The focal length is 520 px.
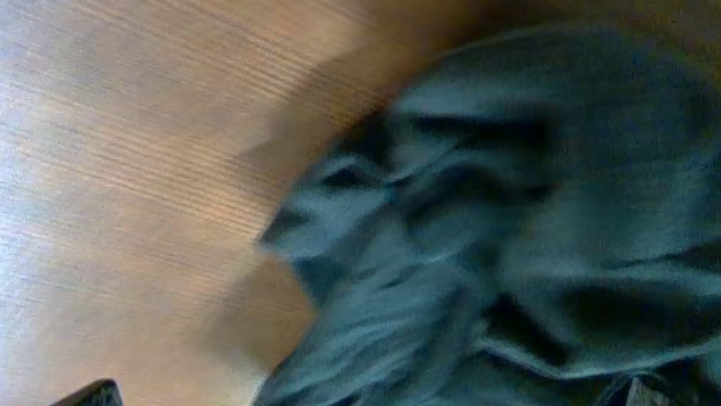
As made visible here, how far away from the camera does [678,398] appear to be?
7.8 centimetres

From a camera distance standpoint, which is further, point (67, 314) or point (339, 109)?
point (67, 314)

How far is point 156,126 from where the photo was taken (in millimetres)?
130

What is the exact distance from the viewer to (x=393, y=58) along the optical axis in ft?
0.405

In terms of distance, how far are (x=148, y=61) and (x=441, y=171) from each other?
72 mm

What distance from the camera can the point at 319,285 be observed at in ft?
0.493

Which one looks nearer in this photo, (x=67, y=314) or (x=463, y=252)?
(x=463, y=252)

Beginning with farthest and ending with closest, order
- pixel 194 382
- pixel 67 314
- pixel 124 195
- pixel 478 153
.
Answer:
pixel 194 382 → pixel 67 314 → pixel 124 195 → pixel 478 153

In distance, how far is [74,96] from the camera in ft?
0.409

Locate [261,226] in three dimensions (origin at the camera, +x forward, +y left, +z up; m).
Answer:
(0.150, 0.028, -0.007)

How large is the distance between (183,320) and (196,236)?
0.121 feet

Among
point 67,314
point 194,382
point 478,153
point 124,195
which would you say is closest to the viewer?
point 478,153

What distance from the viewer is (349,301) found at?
135 millimetres

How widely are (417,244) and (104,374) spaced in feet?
0.433

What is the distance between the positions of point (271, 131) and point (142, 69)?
32 mm

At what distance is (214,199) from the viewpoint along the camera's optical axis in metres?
0.144

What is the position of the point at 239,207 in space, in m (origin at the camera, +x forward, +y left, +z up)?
(0.146, 0.034, -0.001)

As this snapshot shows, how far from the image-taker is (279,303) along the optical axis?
0.169 meters

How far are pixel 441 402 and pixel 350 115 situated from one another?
0.093 meters

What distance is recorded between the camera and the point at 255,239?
15.3cm

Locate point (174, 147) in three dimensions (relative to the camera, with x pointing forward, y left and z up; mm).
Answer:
(134, 47, 14)

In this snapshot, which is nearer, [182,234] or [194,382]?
[182,234]

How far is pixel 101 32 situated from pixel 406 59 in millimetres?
69
